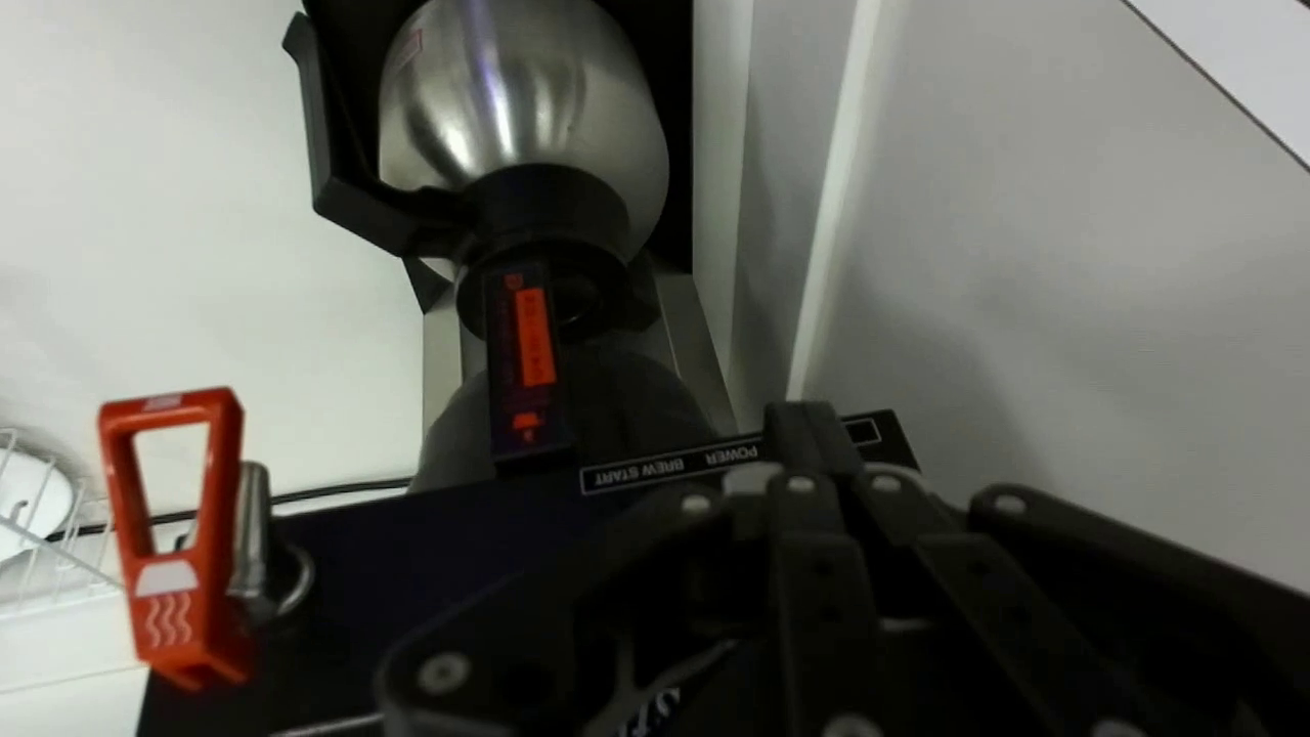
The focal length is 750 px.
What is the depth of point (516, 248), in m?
0.349
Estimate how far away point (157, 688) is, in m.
0.185
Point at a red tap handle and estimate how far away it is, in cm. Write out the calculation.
Location: (195, 553)
Opposite edges: (166, 395), (205, 688)
Span in pixels = √((205 - 166)² + (688 - 395)²) = 296 px
Physical span ≈ 6.6 cm
Distance = focal length · physical span / span in pixels = 750 · 6.6 / 296 = 16.7 cm
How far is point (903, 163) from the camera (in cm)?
34.0
